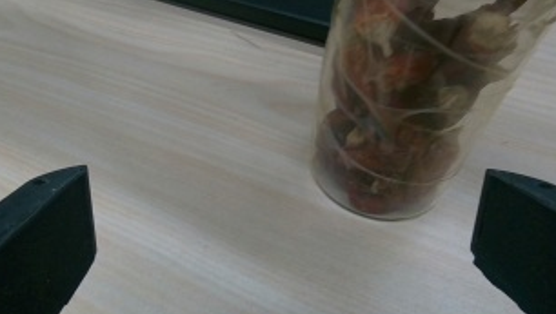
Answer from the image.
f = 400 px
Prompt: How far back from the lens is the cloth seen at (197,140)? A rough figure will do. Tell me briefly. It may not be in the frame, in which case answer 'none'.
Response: none

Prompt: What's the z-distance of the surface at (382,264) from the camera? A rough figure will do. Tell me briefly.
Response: About 17 centimetres.

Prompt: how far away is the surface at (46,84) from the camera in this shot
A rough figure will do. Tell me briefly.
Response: That's 23 centimetres.

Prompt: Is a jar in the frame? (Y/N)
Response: Y

